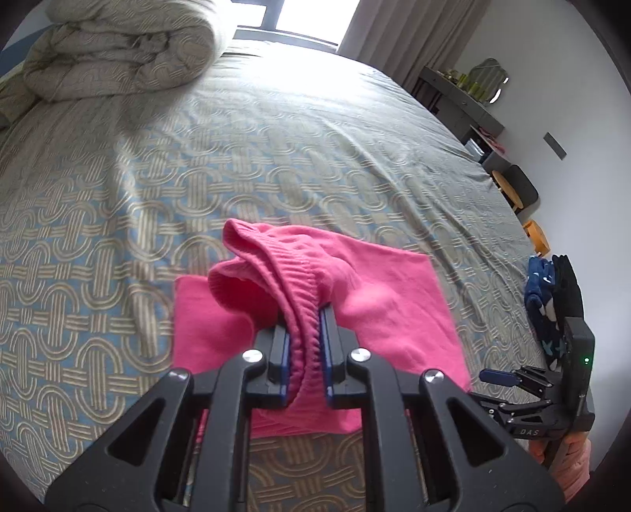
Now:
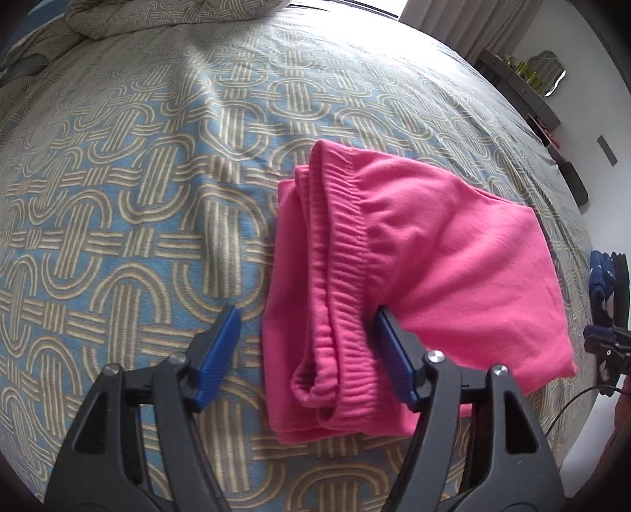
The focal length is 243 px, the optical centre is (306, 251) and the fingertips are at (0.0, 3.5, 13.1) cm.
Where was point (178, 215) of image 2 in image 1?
[119, 304]
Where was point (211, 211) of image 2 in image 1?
[137, 303]
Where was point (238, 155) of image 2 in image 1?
[152, 256]
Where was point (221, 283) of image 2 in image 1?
[147, 349]
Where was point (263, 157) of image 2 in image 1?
[168, 256]
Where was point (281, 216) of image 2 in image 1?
[178, 304]
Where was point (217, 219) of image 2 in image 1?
[141, 308]
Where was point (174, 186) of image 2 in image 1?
[114, 283]
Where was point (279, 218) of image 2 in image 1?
[176, 305]
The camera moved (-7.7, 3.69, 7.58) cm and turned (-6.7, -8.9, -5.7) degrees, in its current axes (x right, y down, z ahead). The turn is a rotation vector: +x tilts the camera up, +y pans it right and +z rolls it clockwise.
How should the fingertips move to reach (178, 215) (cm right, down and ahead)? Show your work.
In image 1: (119, 304)
Lens distortion: too large to triangulate
Estimated depth: about 14.7 cm
Right of the camera: about -8.7 cm
Down from the camera: about -2.4 cm
From the fingertips = (right, down, depth) - fingertips = (-8.7, -2.4, 14.7) - (0.0, 3.5, 13.1) = (-8.7, -5.9, 1.6) cm
If I closed now, would that point be between the fingertips? no
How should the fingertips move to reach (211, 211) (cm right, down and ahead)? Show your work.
In image 1: (137, 303)
Lens distortion: too large to triangulate
Estimated depth: about 15.0 cm
Right of the camera: about -6.3 cm
Down from the camera: about -2.6 cm
From the fingertips = (right, down, depth) - fingertips = (-6.3, -2.6, 15.0) - (0.0, 3.5, 13.1) = (-6.3, -6.1, 1.9) cm
If I closed now, would that point be between the fingertips? no
